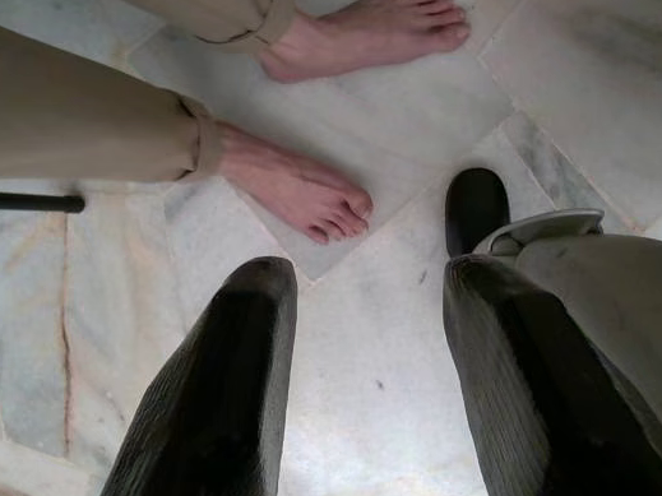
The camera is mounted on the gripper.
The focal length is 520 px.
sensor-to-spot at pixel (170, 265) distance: 70 cm
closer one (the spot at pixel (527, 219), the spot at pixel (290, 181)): the spot at pixel (527, 219)
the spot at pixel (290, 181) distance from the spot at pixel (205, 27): 21 cm
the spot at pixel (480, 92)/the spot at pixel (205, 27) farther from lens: the spot at pixel (480, 92)
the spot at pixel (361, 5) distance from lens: 58 cm
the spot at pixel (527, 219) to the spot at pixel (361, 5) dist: 39 cm
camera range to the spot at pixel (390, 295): 65 cm
